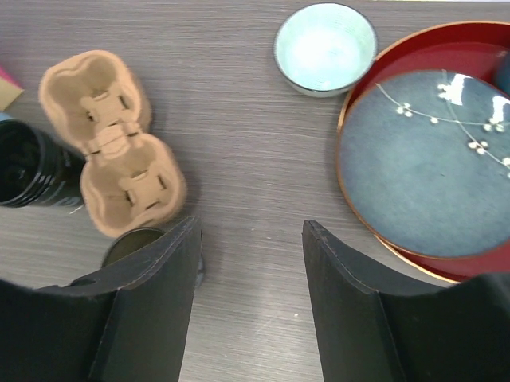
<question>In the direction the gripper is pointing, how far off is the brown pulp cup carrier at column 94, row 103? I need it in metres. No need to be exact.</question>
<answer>0.25 metres</answer>
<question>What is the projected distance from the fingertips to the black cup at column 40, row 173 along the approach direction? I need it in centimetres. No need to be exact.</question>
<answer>12 centimetres</answer>
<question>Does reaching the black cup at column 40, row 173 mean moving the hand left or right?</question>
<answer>left</answer>
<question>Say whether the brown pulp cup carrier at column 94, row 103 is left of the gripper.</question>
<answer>yes</answer>
